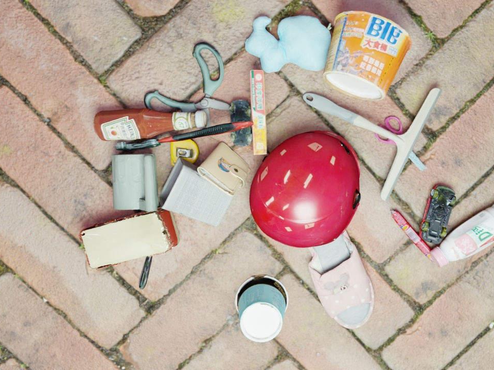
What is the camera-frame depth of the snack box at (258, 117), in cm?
90.6
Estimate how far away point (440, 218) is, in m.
0.95
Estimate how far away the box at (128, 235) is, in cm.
90.7
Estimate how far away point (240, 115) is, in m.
0.91
